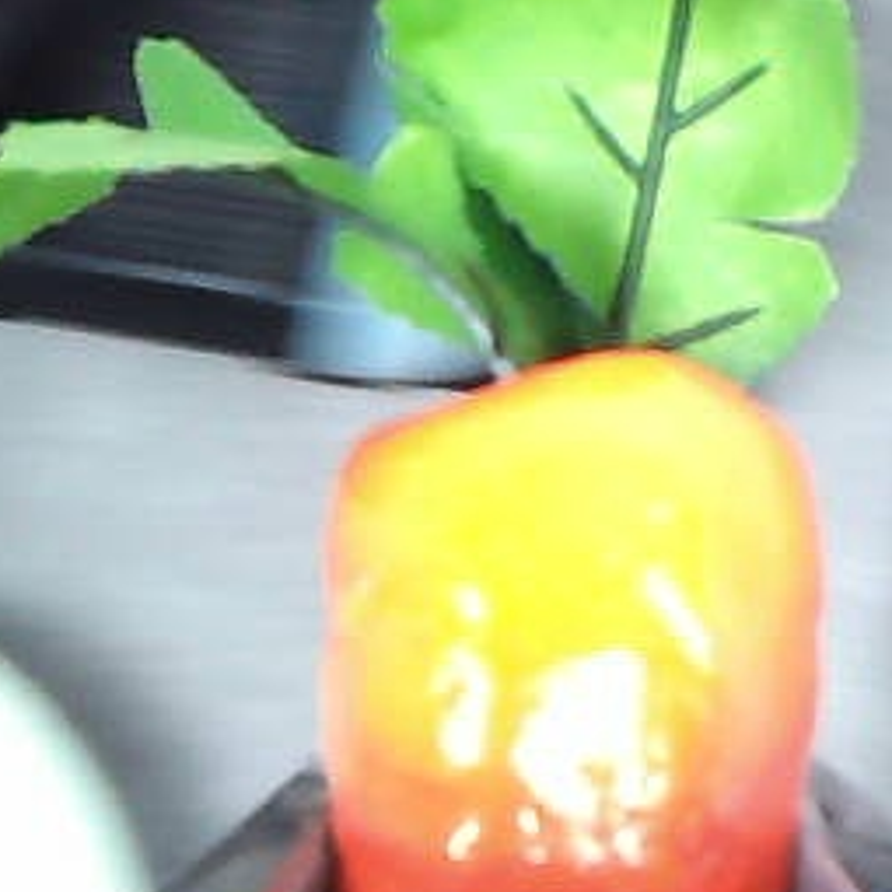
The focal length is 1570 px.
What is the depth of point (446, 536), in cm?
10.4
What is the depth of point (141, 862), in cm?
27.9
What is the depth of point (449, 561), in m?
0.103
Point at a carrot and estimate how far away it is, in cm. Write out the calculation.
Location: (571, 655)
Opposite edges: (337, 843), (792, 843)
Apparent span = 792 - 337 = 455 px
Actual span ≈ 3.0 cm
Depth = focal length * actual span / apparent span = 1570 * 3.0 / 455 = 10.4 cm
